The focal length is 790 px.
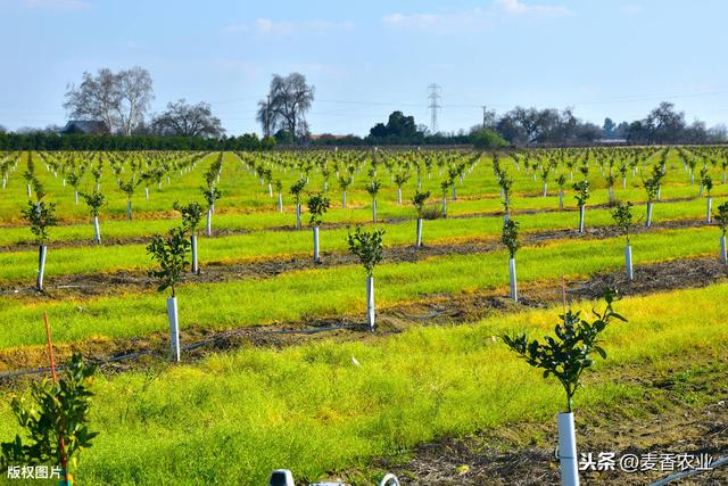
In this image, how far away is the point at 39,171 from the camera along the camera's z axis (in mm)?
69375

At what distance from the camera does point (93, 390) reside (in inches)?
484

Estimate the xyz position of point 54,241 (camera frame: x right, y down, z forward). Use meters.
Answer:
(-11.72, -0.04, 29.98)

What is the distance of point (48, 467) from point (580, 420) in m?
6.77

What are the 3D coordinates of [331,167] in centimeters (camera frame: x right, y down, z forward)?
(-301, -697, 7356)

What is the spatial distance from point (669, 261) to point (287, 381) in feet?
56.1

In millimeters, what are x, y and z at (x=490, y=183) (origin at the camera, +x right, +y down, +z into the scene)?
(9483, -4423, 59281)

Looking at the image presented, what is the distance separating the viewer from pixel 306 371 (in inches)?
510

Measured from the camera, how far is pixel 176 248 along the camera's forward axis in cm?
1546

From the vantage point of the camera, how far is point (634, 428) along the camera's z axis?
1055 centimetres

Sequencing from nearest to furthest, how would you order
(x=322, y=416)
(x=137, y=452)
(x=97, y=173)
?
(x=137, y=452) < (x=322, y=416) < (x=97, y=173)

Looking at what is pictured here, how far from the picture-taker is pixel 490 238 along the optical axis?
30812 millimetres

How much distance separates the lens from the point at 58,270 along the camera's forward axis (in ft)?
76.4

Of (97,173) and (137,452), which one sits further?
(97,173)

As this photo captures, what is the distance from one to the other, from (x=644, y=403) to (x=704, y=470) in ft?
8.84

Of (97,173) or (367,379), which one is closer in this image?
(367,379)

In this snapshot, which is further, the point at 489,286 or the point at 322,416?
the point at 489,286

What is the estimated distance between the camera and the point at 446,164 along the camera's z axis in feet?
255

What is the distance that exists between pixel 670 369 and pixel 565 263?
447 inches

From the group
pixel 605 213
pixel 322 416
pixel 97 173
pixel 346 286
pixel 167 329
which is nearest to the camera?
pixel 322 416

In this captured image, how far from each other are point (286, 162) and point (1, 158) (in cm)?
2650

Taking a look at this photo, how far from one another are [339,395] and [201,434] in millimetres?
2705

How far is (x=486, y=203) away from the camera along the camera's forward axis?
45594 millimetres
